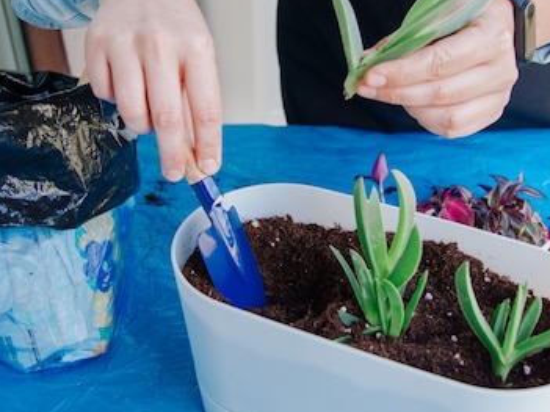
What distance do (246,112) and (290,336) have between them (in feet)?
4.08

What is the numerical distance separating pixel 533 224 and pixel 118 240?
39 cm

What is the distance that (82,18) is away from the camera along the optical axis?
0.78 metres

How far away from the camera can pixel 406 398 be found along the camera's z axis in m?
0.51

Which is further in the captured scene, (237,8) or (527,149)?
(237,8)

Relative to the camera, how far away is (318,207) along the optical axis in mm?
702

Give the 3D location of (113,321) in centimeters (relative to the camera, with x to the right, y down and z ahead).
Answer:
(-14, 10, 72)

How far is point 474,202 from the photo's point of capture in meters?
0.81

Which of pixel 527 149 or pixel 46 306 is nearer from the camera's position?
pixel 46 306

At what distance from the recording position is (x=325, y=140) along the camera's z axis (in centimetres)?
98

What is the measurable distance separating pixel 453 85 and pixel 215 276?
0.76 feet

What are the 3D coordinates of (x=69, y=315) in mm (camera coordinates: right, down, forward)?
(-166, 88, 674)

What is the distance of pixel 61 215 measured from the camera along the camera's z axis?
0.63 metres

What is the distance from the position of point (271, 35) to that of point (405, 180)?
1.17 m

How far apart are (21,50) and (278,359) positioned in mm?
950

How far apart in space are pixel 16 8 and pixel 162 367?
0.36 meters

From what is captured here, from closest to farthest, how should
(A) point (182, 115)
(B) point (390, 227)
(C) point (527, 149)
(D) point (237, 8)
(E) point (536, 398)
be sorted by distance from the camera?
(E) point (536, 398)
(A) point (182, 115)
(B) point (390, 227)
(C) point (527, 149)
(D) point (237, 8)

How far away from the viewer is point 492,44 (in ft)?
2.00

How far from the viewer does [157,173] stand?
0.94 m

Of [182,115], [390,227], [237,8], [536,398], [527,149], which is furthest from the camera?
[237,8]

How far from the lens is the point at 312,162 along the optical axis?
37.1 inches

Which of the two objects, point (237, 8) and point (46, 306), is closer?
point (46, 306)

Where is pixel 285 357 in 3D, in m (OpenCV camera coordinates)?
(0.01, 0.10, 0.54)
